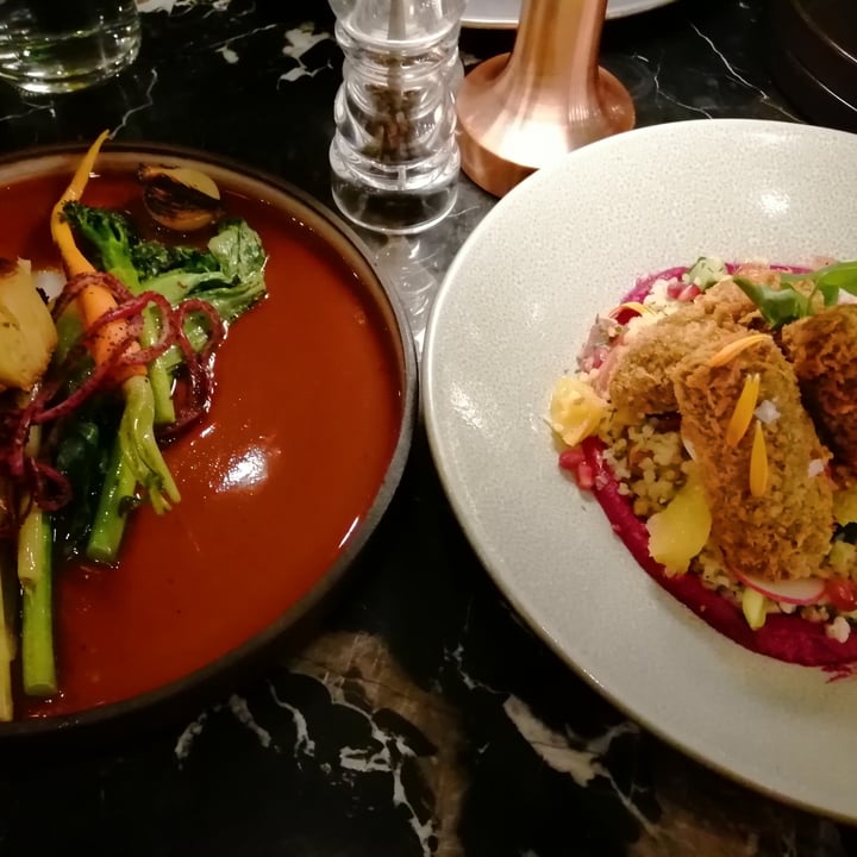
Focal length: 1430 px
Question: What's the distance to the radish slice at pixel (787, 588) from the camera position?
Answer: About 0.484 m.

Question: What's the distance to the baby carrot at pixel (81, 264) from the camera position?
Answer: About 0.548 m.

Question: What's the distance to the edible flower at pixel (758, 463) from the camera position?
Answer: About 0.471 m.

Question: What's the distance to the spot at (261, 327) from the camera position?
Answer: About 0.552 m.

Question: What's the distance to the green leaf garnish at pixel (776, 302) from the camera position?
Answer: About 0.491 m.

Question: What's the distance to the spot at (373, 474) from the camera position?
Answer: About 0.507 m.

